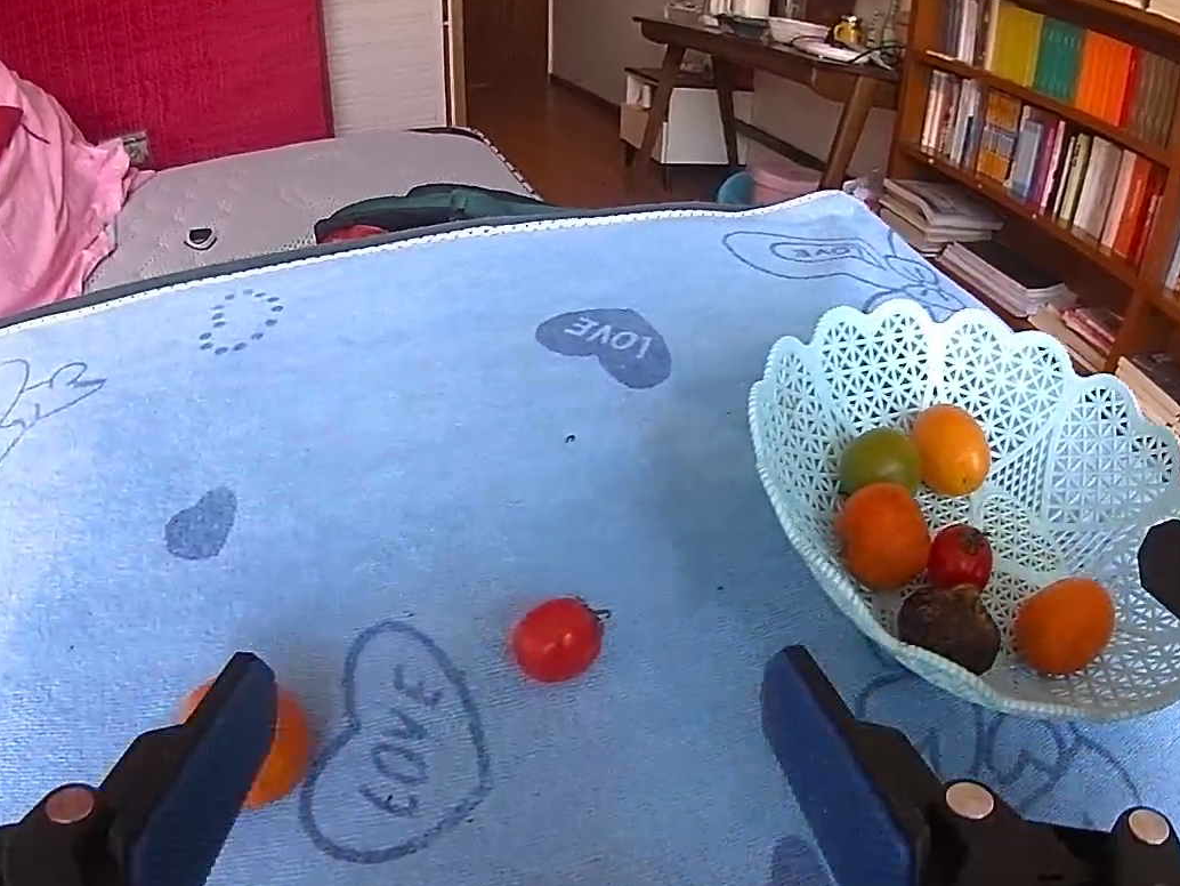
### On a mirror-reversed display of this view, which side of the green tomato at pixel column 883, row 452 would the small red tomato at pixel column 555, row 643 show up on, right or left?
right

### Looking at a transparency of this image from its reverse side, is the green tomato at pixel column 883, row 452 to the right or left?
left

